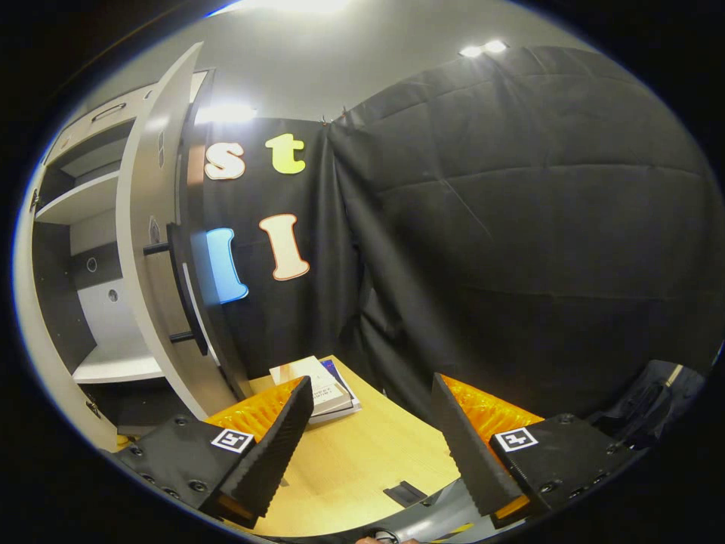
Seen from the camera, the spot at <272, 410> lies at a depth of ten centimetres.
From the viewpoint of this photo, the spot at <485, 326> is sixty-three centimetres away.
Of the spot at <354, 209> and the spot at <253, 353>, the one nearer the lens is the spot at <253, 353>.
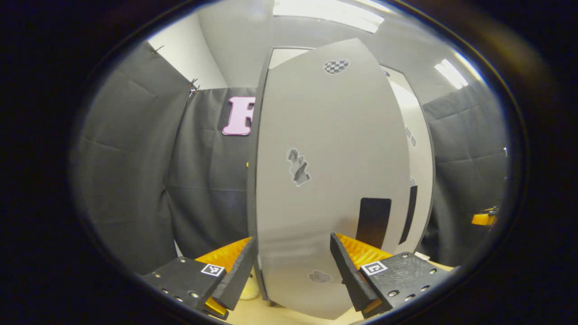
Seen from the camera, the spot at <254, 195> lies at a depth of twenty-nine centimetres.
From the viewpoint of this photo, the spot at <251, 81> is two hundred thirty-two centimetres away.
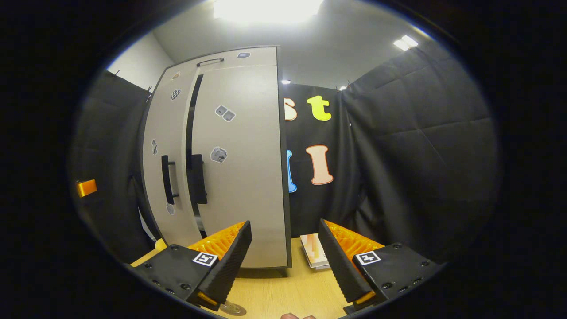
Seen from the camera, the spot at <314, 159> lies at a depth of ninety-five centimetres.
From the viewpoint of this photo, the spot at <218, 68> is thirty-two centimetres away.
